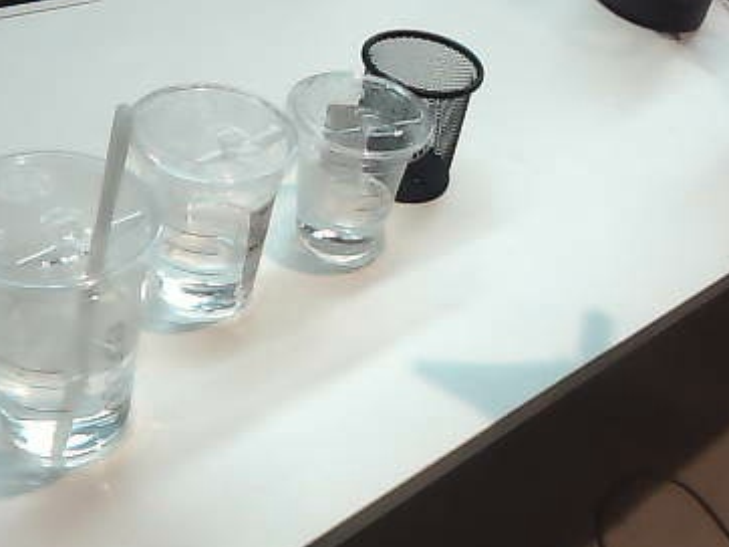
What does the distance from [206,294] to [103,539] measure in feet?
0.543

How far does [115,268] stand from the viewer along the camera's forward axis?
1.347 ft

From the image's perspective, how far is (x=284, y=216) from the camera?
2.193 feet

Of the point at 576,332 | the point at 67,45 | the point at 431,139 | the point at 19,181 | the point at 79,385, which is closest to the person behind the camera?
the point at 19,181

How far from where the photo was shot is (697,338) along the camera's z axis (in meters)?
1.832

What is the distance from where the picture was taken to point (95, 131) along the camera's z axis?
70.3cm

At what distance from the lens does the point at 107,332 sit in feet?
1.441

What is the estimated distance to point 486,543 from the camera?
1.380 m

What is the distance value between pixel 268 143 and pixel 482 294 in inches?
8.05

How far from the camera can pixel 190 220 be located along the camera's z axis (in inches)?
20.37

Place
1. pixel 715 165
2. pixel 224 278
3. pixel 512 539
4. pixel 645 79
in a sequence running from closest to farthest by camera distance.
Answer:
pixel 224 278 < pixel 715 165 < pixel 645 79 < pixel 512 539

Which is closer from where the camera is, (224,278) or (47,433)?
(47,433)

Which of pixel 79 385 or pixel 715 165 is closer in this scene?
pixel 79 385

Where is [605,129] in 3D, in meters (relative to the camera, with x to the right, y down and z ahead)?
(0.223, -0.134, 0.851)

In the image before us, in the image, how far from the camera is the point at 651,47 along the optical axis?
0.997 meters

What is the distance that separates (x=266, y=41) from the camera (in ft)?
2.789

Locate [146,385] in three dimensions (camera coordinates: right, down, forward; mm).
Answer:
(-128, 65, 534)

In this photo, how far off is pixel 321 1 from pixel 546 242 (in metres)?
0.382

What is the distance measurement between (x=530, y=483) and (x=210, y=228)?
3.576 ft

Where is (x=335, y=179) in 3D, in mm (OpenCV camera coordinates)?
(-19, -60, 585)

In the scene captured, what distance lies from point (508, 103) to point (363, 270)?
293 mm

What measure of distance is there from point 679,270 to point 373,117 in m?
0.288

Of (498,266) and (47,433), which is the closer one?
(47,433)
